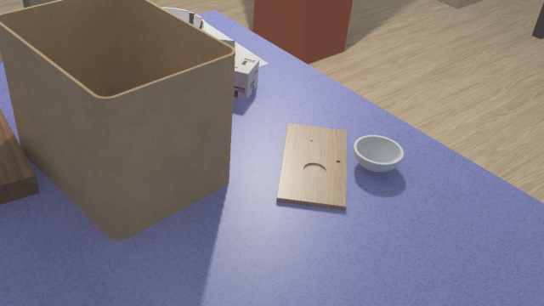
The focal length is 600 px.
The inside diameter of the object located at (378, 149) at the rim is 0.075 metres.
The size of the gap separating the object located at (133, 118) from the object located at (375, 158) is 0.212 metres.
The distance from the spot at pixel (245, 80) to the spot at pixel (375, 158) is 0.292 metres.
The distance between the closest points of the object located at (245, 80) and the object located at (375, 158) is 0.251 metres.
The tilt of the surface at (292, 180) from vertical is 90 deg.
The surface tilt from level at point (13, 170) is 0 deg.
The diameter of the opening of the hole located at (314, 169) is 0.038 metres.
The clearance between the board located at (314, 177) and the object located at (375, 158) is 0.016 metres.
